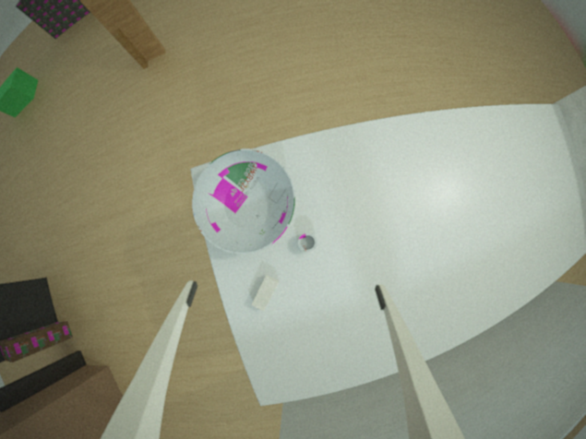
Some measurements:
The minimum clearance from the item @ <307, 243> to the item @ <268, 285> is 73 millimetres.
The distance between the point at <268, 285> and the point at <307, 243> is 106 millimetres.
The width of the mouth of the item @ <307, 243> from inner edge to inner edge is 26 millimetres.
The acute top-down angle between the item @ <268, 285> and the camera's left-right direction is 64°.
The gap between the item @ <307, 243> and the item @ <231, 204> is 35 millimetres.
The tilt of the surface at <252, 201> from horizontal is 0°.
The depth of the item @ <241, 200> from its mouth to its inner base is 55 millimetres.
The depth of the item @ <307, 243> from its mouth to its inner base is 17 millimetres.
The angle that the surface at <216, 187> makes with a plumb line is 47°.
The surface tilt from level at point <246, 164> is 47°.
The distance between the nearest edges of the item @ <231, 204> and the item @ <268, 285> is 56 millimetres.
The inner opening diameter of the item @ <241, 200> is 176 millimetres.
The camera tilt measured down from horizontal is 86°.
